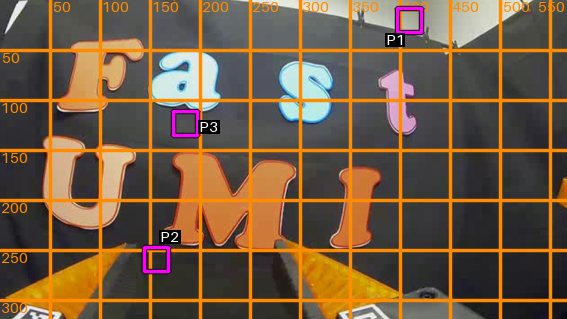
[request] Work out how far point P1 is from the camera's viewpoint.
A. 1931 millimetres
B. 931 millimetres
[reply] A
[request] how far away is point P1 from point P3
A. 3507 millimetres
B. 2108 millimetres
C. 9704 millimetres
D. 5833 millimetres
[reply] B
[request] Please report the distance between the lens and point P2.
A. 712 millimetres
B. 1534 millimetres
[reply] A
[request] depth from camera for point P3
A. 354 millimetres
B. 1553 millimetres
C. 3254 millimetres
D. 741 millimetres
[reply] D
